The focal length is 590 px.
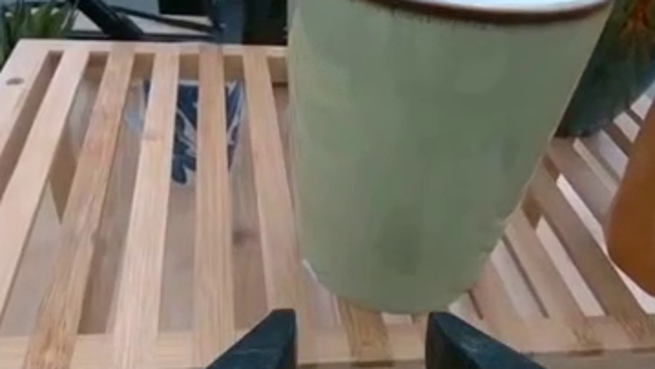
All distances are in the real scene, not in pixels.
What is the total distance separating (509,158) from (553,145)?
184 mm

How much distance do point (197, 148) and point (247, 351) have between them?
0.24 meters

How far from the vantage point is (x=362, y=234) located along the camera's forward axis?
0.687 ft

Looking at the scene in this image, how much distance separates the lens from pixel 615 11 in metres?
0.30

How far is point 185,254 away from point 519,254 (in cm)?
15.0

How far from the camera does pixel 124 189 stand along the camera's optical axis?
294 mm

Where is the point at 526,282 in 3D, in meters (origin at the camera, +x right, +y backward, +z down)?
(0.086, -0.258, 0.043)

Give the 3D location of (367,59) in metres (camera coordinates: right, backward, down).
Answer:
(0.011, -0.166, -0.034)

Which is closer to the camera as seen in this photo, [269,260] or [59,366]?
[59,366]

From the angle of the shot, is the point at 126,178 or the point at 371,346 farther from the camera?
the point at 126,178

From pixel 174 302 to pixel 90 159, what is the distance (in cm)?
10.0

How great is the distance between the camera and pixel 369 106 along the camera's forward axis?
0.18 meters

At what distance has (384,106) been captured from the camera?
0.17 metres

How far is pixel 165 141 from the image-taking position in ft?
1.02

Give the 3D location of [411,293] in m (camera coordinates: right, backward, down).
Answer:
(0.032, -0.226, 0.042)

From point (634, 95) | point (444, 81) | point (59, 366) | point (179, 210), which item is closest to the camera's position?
point (444, 81)

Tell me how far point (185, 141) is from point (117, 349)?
149 mm

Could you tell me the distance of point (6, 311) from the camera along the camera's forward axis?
21.6cm

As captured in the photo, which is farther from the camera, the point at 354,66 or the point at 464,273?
the point at 464,273

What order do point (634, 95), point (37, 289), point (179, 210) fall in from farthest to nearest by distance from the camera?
point (634, 95) > point (179, 210) > point (37, 289)

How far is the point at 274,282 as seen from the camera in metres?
0.24

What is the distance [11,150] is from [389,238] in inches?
8.08

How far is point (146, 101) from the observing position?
36.6 centimetres
